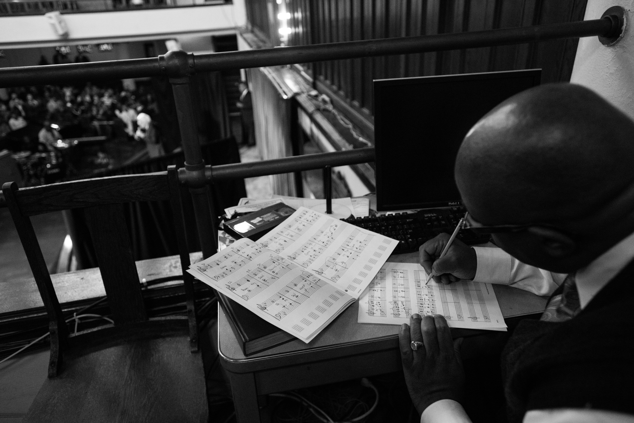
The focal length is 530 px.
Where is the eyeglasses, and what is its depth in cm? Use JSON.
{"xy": [502, 228], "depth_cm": 71.0}
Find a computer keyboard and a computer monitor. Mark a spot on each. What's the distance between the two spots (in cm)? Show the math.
Computer keyboard: pixel (418, 227), depth ≈ 114.9 cm
Computer monitor: pixel (431, 131), depth ≈ 116.0 cm
Gap across the image ≈ 20.9 cm
Depth gap = 116.0 - 114.9 = 1.1 cm
Distance = √(gap across the image² + depth gap²) = √(20.9² + 1.1²) = 20.9 cm
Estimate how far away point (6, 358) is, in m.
1.33
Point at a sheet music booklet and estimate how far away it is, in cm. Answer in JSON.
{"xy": [299, 271], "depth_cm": 103.1}
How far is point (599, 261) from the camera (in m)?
0.69
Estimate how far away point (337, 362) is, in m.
0.91
